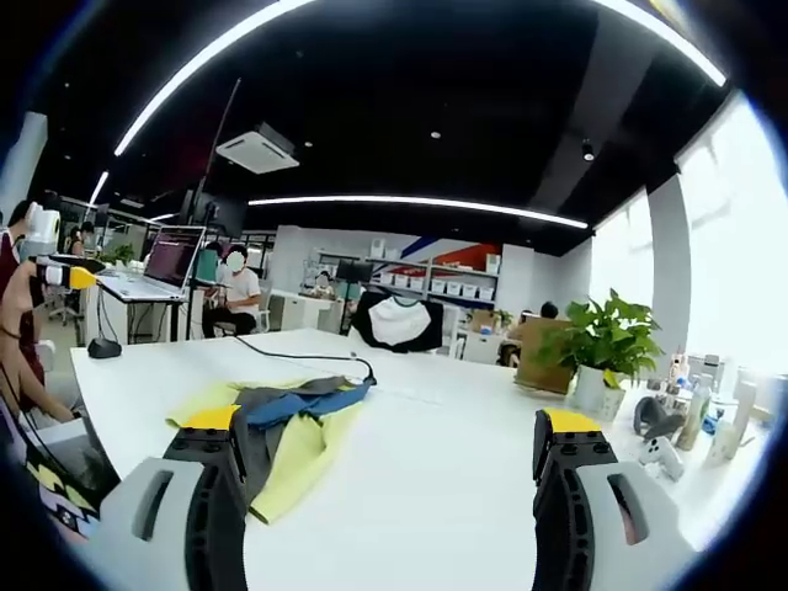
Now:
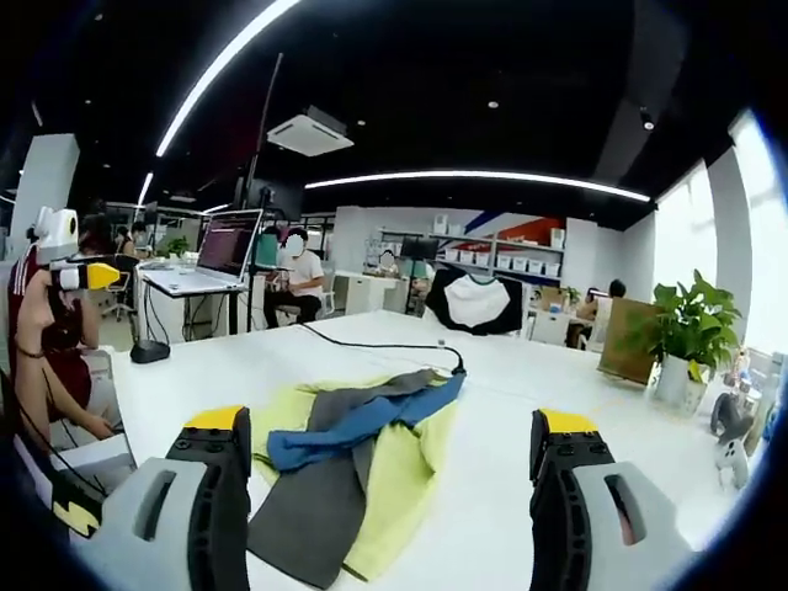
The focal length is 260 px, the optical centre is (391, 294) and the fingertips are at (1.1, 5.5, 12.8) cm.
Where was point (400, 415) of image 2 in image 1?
[308, 408]
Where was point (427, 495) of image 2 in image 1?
[323, 468]
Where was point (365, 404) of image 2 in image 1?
[279, 398]
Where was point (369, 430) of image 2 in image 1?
[281, 417]
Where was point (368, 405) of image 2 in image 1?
[282, 399]
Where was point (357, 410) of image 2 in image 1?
[273, 402]
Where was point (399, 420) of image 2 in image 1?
[306, 411]
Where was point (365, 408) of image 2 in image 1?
[279, 401]
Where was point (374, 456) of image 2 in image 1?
[283, 436]
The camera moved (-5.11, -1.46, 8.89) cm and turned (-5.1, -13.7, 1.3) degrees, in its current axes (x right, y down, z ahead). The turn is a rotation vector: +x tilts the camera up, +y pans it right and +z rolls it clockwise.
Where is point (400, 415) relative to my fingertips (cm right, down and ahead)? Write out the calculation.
In image 1: (308, 408)
Lens distortion: too large to triangulate
Depth ~ 34.7 cm
Right of the camera ~ 1.3 cm
Down from the camera ~ 17.6 cm
From the fingertips = (right, down, depth) - fingertips = (1.3, 17.6, 34.7) - (1.1, 5.5, 12.8) = (0.2, 12.1, 21.9) cm
Between the fingers? no
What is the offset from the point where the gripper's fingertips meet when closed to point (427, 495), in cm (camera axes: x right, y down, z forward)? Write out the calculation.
In image 1: (323, 468)
Lens distortion: too large to triangulate
Depth ~ 20.9 cm
Right of the camera ~ 3.8 cm
Down from the camera ~ 21.0 cm
From the fingertips = (right, down, depth) - fingertips = (3.8, 21.0, 20.9) - (1.1, 5.5, 12.8) = (2.7, 15.5, 8.1) cm
Between the fingers? no
